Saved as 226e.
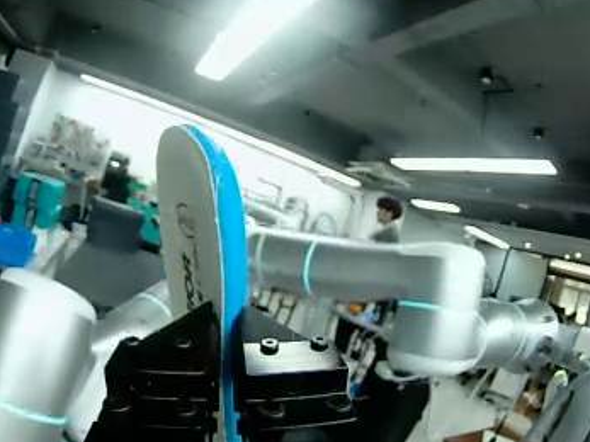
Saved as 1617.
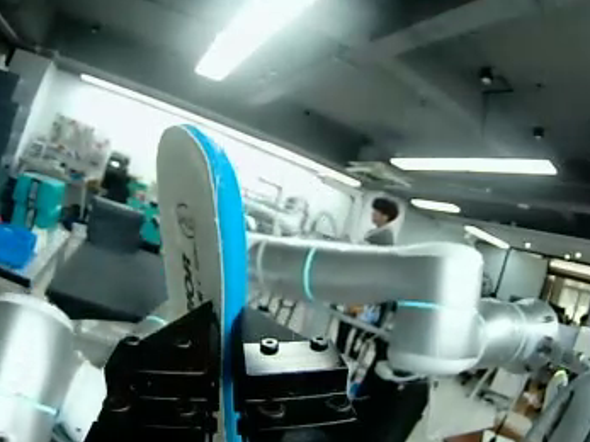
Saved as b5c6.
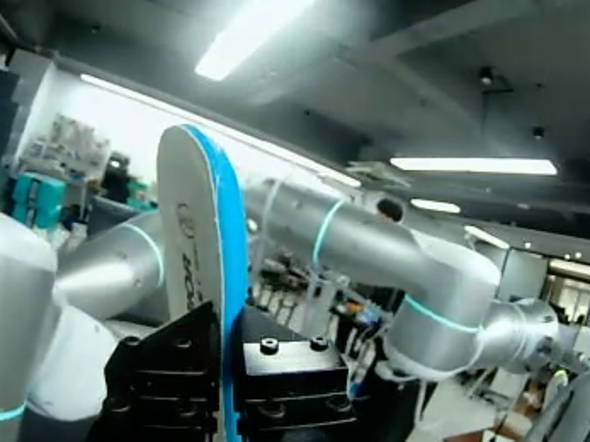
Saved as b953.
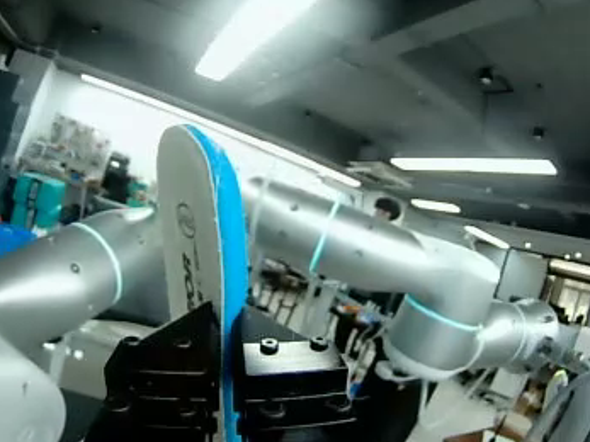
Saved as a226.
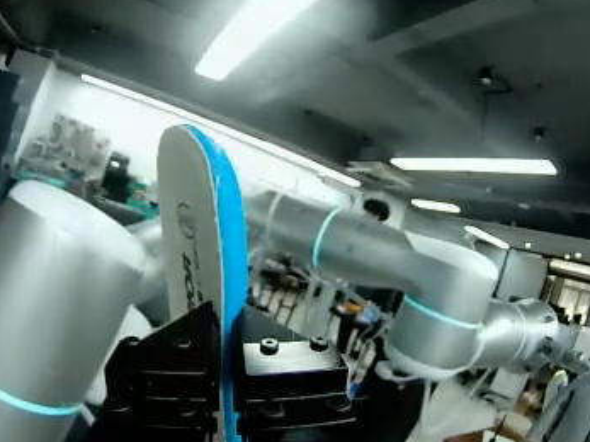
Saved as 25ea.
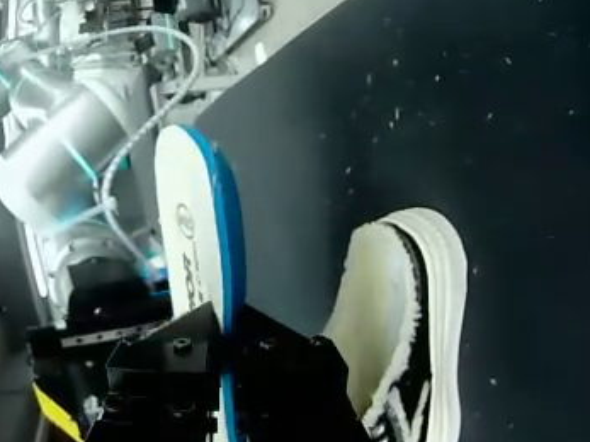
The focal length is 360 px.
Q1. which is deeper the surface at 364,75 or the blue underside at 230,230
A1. The surface at 364,75.

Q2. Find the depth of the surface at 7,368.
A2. 3.1 m.

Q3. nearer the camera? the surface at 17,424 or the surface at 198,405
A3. The surface at 198,405.

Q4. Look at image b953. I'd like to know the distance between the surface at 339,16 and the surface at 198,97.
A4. 2.3 m.

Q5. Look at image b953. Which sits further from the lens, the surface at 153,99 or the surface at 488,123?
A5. The surface at 153,99.

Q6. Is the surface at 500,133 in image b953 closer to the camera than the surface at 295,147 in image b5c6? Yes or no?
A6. Yes.

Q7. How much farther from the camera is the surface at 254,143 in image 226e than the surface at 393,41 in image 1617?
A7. 2.4 m.

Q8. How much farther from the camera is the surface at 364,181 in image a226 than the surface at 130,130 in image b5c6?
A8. 1.2 m.

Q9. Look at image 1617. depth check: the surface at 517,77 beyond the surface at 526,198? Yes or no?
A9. No.

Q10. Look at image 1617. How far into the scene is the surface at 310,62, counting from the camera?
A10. 3.1 m.

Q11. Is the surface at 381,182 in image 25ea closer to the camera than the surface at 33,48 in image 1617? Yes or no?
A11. Yes.

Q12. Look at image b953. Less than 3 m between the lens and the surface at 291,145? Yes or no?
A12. No.

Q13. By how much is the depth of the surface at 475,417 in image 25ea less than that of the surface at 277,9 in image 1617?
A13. 1.6 m.

